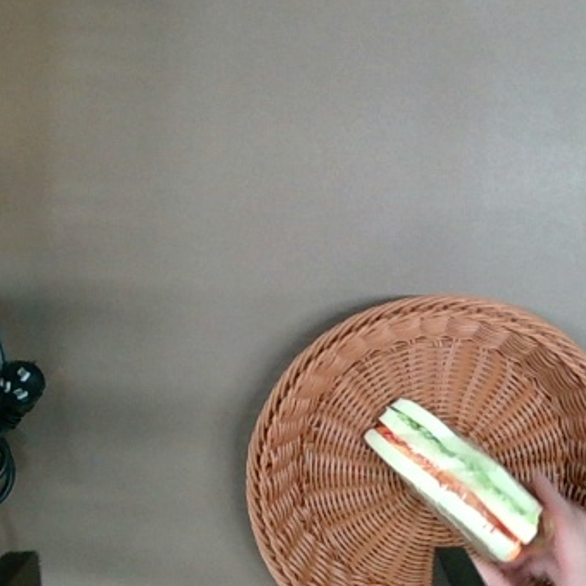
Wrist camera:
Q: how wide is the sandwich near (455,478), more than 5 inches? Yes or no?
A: no
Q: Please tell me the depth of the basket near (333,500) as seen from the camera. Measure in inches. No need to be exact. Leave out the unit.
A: 22
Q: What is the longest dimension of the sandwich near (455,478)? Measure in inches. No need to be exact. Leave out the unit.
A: 6
